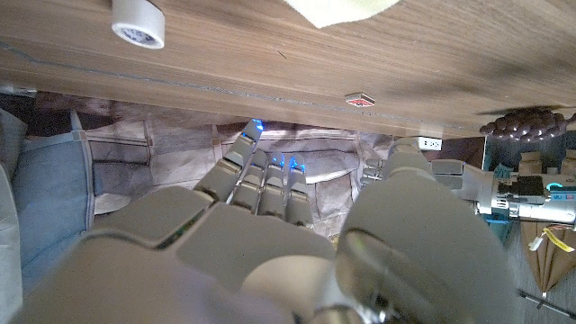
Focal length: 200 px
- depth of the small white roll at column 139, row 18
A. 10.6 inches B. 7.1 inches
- B. 7.1 inches
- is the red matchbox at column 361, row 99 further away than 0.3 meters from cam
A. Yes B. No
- A. Yes
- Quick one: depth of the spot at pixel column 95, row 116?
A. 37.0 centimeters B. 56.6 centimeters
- B. 56.6 centimeters
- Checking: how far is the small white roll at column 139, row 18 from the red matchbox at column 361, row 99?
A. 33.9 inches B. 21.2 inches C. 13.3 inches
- C. 13.3 inches
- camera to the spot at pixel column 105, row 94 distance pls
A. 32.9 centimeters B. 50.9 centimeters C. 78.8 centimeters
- B. 50.9 centimeters
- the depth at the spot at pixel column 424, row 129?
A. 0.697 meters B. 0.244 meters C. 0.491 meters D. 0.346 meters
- A. 0.697 meters
